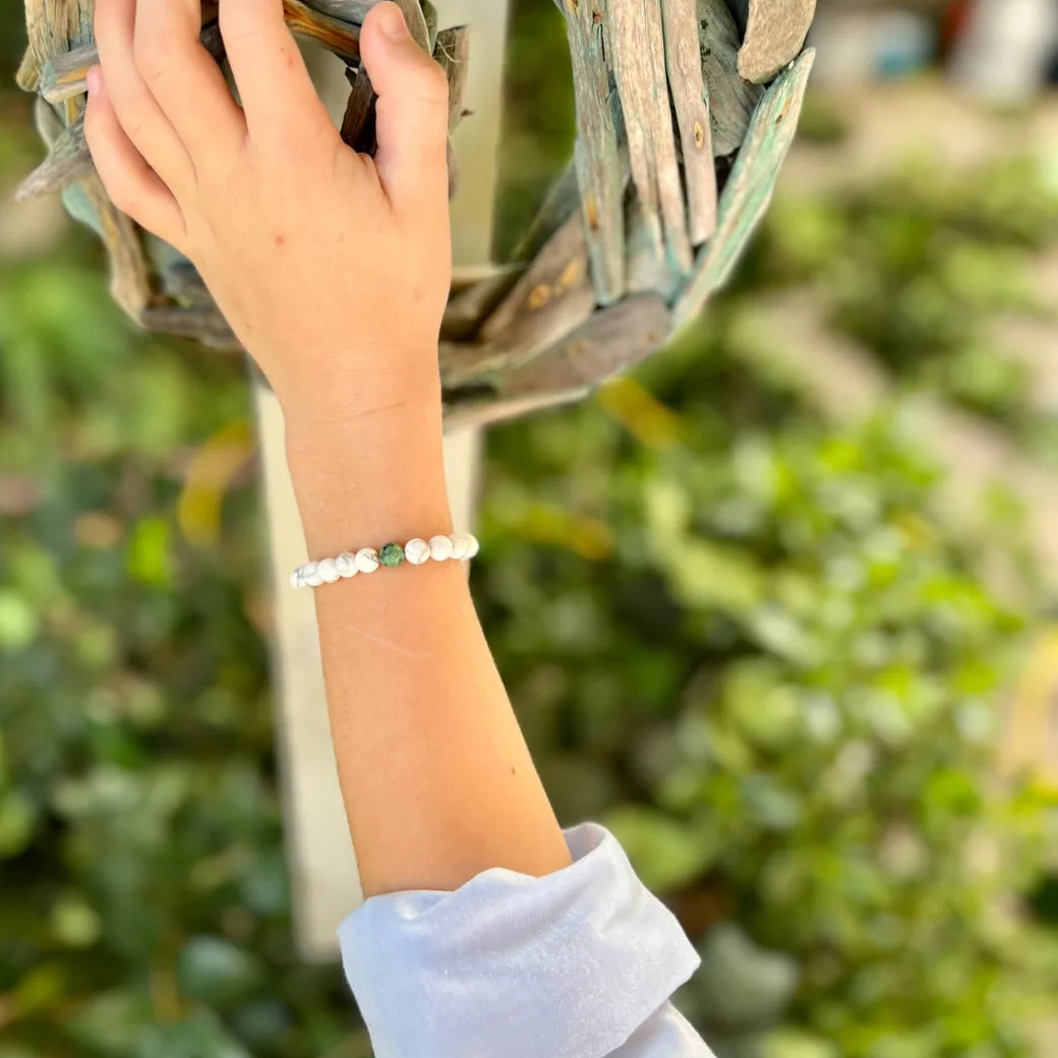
the beaded bracelet long side	6 centimeters.
the weathered driftwood piece at (x=748, y=186) longest dimension	10 centimeters.
straight-line distance the weathered driftwood piece at (x=748, y=186) to the beaded bracelet at (x=385, y=557)	18 centimeters.
